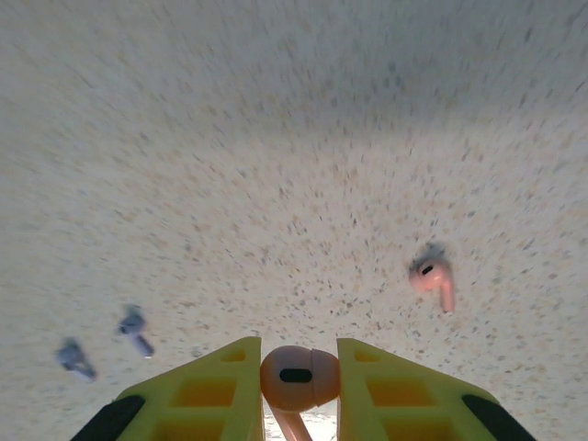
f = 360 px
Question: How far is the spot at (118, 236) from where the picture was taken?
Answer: 0.257 metres

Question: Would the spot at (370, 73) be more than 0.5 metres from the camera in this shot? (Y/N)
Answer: N

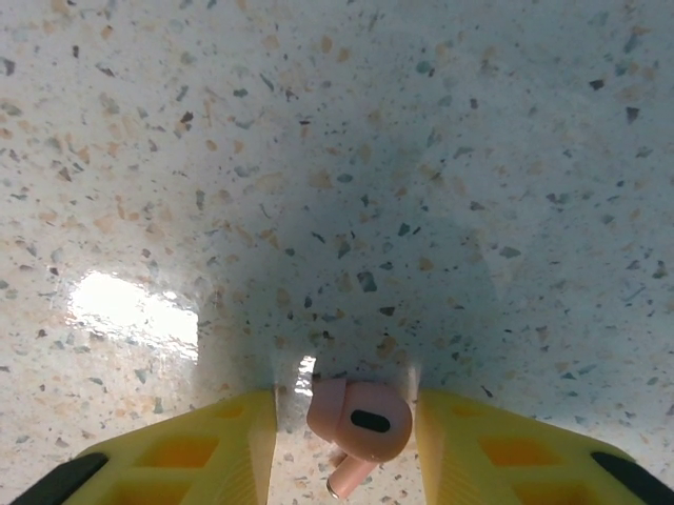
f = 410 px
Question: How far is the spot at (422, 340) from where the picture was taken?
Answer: 0.087 metres

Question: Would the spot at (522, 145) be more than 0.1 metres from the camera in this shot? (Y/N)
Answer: N

